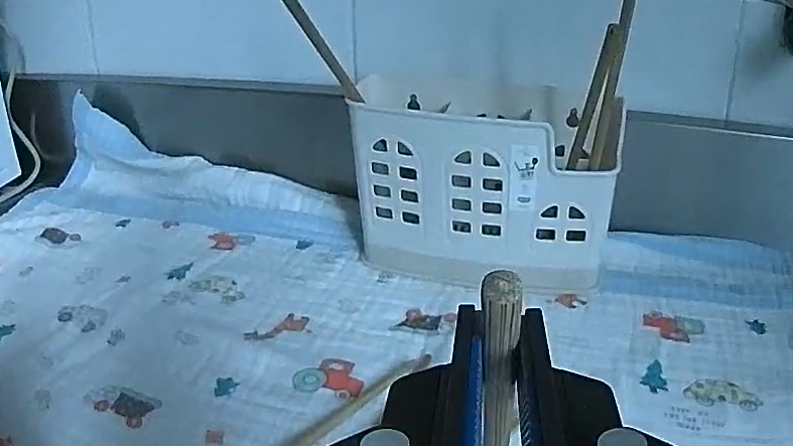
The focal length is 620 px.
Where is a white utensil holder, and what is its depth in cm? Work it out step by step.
Location: (461, 191)
Opposite edges: (356, 175), (613, 194)
Size in the image = √((613 - 356)² + (194 - 175)²) = 258 px
Real size ≈ 18.7 cm
Distance from the camera = focal length × real size / size in the image = 620 × 18.7 / 258 = 44.9 cm
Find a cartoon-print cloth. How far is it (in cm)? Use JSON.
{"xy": [165, 319], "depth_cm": 40.6}
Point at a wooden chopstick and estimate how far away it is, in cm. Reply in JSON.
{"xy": [293, 5], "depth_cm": 38.0}
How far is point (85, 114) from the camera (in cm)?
55.3
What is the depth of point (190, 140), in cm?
58.8
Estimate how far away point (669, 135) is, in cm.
50.2
